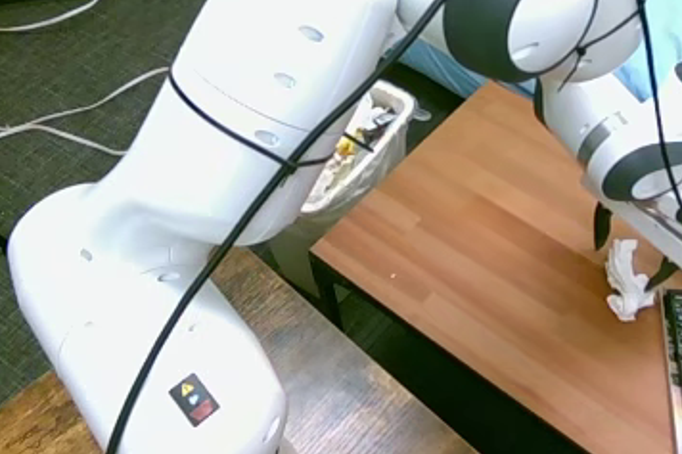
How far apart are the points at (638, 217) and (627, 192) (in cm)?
18.1
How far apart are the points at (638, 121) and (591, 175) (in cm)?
7.6
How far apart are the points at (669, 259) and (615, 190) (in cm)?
21.6
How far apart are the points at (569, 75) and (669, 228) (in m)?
0.371
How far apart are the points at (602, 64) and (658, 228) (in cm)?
39.0
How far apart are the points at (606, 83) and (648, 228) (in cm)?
22.3
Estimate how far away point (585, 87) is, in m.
0.811
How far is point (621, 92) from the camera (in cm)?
80.8
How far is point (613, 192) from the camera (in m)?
0.777
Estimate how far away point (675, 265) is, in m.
0.928
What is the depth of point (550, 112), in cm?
82.7
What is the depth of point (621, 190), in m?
0.771
